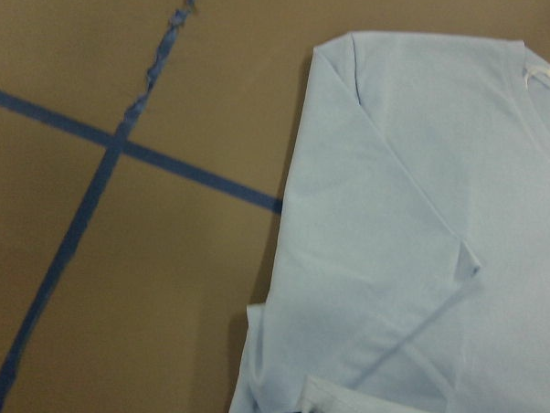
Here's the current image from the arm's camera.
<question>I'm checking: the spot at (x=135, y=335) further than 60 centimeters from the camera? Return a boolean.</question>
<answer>False</answer>
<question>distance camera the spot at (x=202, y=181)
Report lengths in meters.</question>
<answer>0.290 meters</answer>
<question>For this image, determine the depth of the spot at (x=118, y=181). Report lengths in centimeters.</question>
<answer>27.9 centimeters</answer>
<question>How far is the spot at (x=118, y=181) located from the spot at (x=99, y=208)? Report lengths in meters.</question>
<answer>0.022 meters</answer>
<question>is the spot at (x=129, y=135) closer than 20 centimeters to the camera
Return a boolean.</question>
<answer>False</answer>
